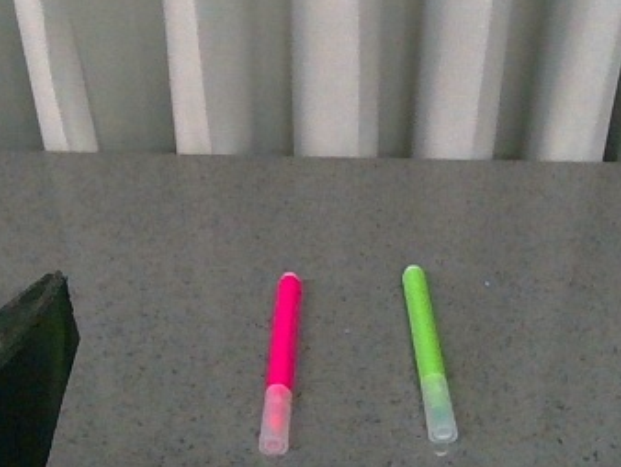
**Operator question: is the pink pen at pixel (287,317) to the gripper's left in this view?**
Yep.

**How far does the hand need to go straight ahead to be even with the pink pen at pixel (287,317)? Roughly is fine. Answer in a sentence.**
Along the gripper's pointing direction, the pink pen at pixel (287,317) lies ahead of the fingertips by 27 centimeters.

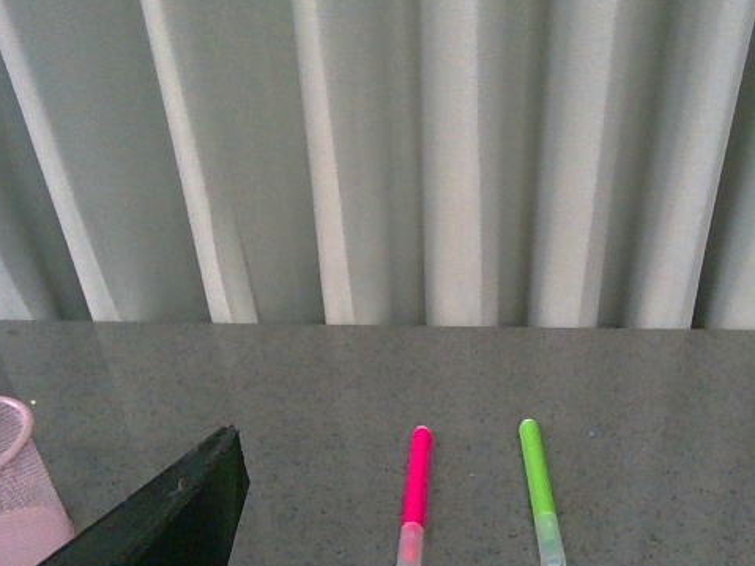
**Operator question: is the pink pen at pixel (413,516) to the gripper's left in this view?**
Yep.

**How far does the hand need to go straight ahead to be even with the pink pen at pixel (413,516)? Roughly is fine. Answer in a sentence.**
Along the gripper's pointing direction, the pink pen at pixel (413,516) lies ahead of the fingertips by 22 centimeters.

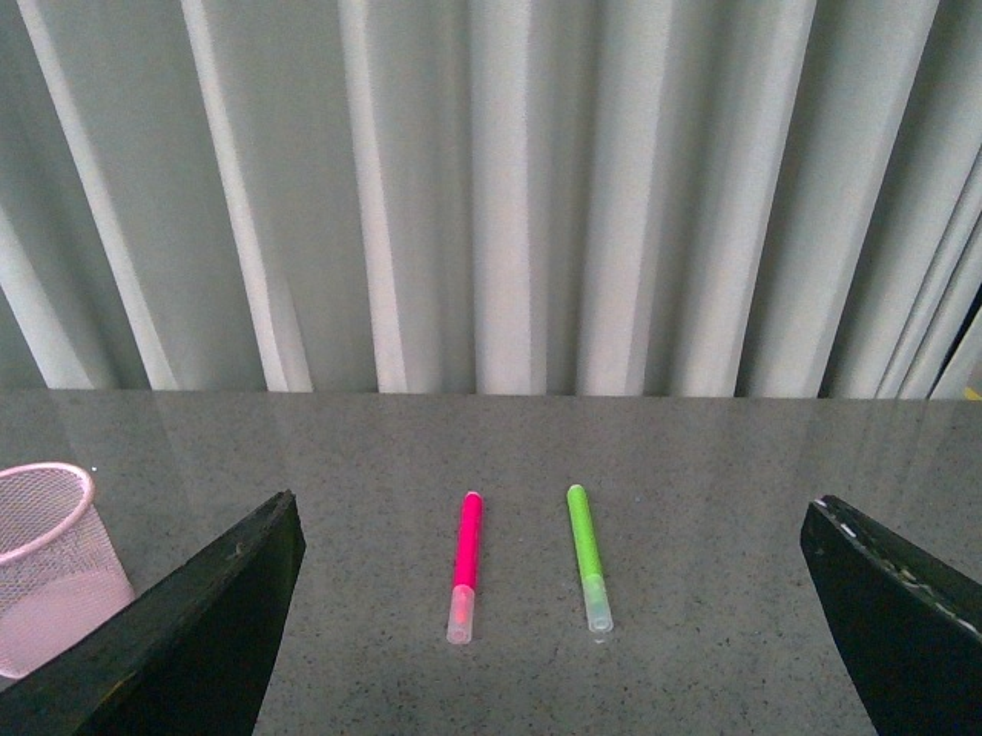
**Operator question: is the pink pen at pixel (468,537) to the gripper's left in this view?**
Yep.

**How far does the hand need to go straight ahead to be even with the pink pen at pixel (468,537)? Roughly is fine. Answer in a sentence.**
Along the gripper's pointing direction, the pink pen at pixel (468,537) lies ahead of the fingertips by 26 centimeters.

